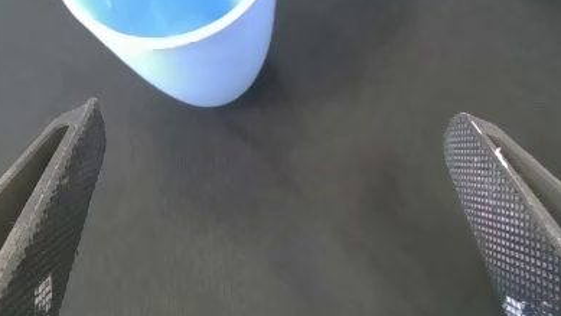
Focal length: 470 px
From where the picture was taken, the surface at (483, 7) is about 254 mm away.
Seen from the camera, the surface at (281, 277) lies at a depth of 229 mm.
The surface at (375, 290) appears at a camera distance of 227 mm.
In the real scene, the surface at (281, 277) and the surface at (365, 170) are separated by 67 mm, point to point.
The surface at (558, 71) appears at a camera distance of 246 mm.
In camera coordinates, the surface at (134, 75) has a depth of 252 mm.
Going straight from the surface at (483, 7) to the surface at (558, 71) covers 49 mm.
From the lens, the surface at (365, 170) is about 238 mm away.
